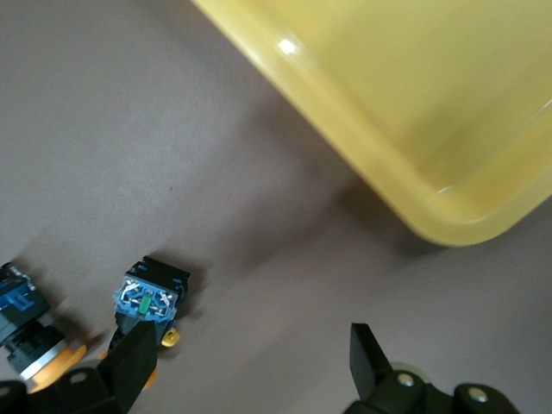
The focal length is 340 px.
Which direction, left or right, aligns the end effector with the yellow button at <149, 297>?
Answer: Left
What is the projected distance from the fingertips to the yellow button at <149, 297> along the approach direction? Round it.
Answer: About 3cm
